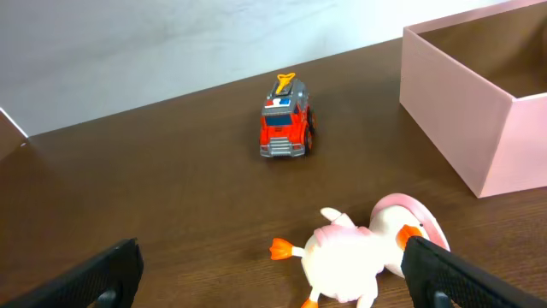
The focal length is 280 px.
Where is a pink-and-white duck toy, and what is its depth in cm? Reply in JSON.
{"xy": [348, 251], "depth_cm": 19.2}
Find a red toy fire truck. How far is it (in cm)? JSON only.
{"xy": [287, 131], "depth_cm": 32.6}
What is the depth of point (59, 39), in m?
0.524
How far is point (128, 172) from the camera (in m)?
0.423
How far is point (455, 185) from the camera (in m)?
0.265
